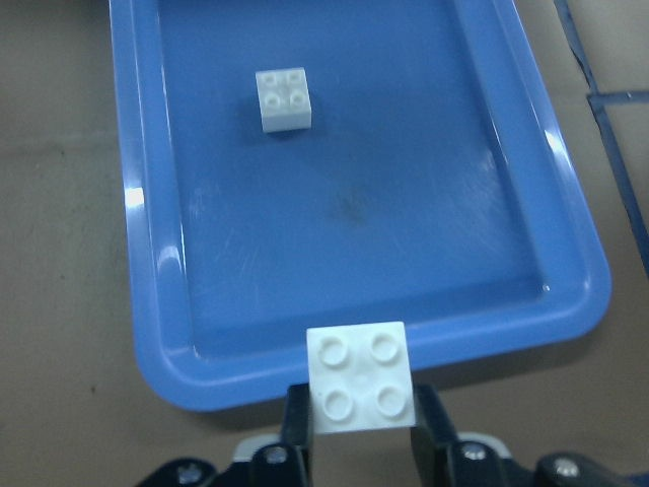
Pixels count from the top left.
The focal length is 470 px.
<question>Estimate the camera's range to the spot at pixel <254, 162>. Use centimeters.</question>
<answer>30.4 centimeters</answer>
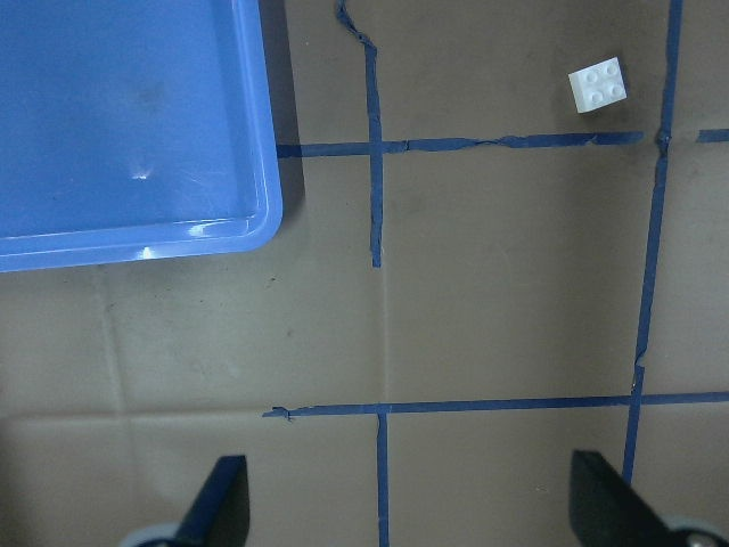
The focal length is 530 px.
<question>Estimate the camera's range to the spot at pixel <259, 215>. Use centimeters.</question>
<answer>43.4 centimeters</answer>
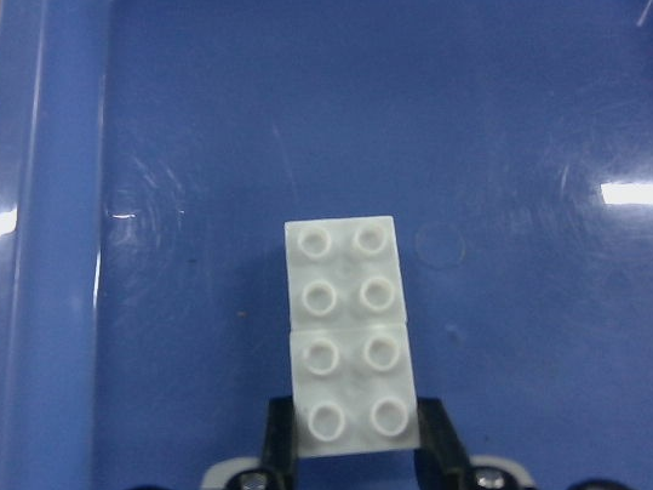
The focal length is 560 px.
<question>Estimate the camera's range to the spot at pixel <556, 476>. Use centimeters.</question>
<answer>16.5 centimeters</answer>
